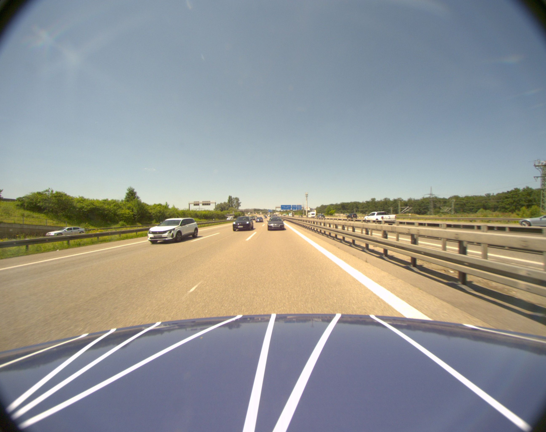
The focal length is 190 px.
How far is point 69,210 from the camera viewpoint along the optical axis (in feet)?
116

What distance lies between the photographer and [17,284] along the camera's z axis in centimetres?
540

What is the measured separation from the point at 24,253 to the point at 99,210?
39.1m

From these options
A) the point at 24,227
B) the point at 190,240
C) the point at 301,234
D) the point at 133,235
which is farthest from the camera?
the point at 24,227

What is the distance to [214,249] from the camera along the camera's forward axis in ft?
33.2

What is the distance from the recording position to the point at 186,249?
10.3 meters

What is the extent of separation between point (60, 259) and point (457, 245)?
571 inches

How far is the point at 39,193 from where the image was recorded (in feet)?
107

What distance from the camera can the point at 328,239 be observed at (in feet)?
41.4

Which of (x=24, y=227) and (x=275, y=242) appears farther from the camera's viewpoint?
(x=24, y=227)

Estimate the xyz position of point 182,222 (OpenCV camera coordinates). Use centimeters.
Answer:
(-663, 31, 1396)

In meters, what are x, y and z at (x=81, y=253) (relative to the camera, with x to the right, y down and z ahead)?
(-10.40, 1.91, 10.35)

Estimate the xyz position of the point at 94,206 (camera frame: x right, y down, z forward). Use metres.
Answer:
(-36.32, -2.42, 38.88)

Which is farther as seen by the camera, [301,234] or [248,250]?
[301,234]

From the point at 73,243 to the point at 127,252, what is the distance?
6587mm

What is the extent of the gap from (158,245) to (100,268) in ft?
19.5

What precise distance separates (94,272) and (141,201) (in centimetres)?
5160

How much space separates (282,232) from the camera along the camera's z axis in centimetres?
1866

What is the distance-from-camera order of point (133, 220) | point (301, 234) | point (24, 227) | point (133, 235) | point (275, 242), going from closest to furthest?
1. point (275, 242)
2. point (301, 234)
3. point (133, 235)
4. point (24, 227)
5. point (133, 220)

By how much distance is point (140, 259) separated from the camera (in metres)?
8.16

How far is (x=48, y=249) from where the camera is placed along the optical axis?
11.0 m

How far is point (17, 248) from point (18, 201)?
37933 mm

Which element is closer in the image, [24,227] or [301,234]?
[301,234]
